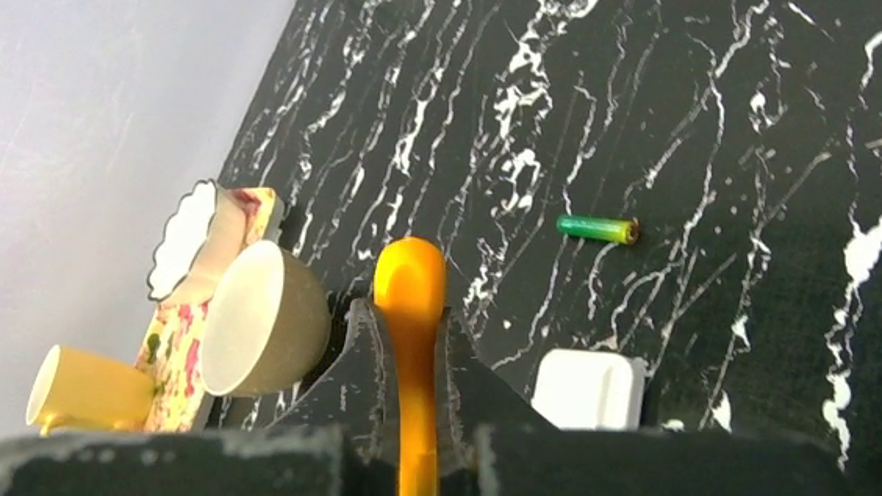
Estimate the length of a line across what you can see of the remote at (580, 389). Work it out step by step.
Physical span ≈ 5.0 cm
Opposite edges: (535, 386), (644, 395)
Span in the image = √((644 - 535)² + (395 - 386)²) = 109 px
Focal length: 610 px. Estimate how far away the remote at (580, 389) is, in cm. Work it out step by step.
Depth = focal length · physical span / span in the image = 610 · 5.0 / 109 = 28.0 cm
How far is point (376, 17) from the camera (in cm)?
60.9
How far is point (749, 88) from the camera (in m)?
0.28
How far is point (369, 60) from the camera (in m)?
0.58
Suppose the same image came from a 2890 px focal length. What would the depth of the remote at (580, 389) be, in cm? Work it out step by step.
Depth = focal length · physical span / span in the image = 2890 · 5.0 / 109 = 132.6 cm
